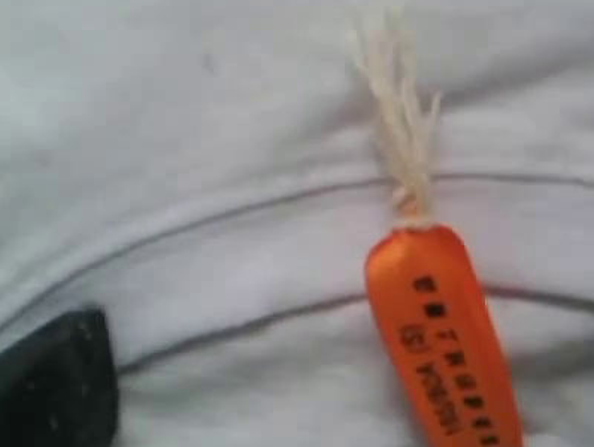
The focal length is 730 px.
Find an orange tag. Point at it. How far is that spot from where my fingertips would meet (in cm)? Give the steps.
Where the fingertips would meet: at (399, 360), depth ≈ 12.0 cm
Orange tag: at (445, 349), depth ≈ 10.2 cm
Forward = object depth − fingertip depth = 10.2 − 12.0 = -1.8 cm
Right of the fingertips ≈ 0.6 cm
Down from the fingertips ≈ -0.6 cm
Distance = √(forward² + right² + down²) = √((-1.8)² + 0.6² + (-0.6)²) = 2.0 cm
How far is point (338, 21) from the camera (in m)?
0.105
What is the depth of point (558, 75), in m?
0.108
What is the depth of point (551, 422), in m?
0.123
